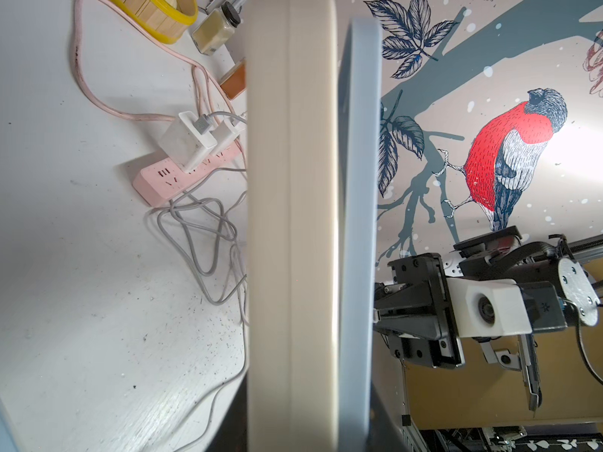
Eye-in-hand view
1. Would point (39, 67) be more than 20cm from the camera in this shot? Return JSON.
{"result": true}
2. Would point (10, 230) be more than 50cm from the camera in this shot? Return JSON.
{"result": false}
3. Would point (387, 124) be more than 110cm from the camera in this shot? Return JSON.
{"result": false}
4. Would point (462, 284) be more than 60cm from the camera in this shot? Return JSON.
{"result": false}
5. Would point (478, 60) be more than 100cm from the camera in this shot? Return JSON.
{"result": false}
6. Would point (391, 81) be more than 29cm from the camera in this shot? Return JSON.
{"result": true}
